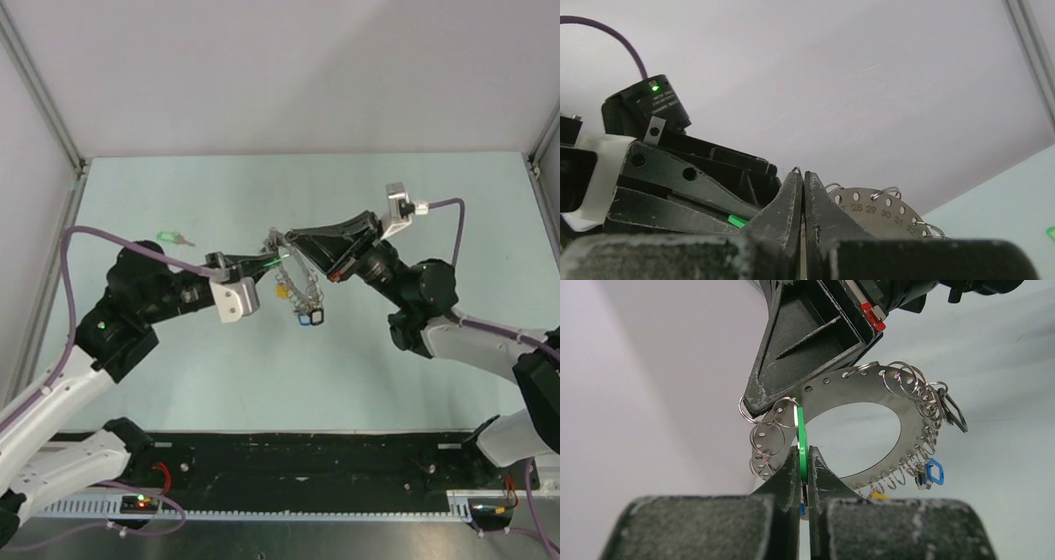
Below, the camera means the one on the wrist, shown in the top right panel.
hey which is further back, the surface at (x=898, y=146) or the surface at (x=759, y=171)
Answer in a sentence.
I'd go with the surface at (x=898, y=146).
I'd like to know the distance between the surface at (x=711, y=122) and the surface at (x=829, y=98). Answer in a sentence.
They're about 0.266 metres apart.
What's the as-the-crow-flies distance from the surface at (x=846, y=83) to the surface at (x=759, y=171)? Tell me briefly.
About 0.521 metres, straight-line.
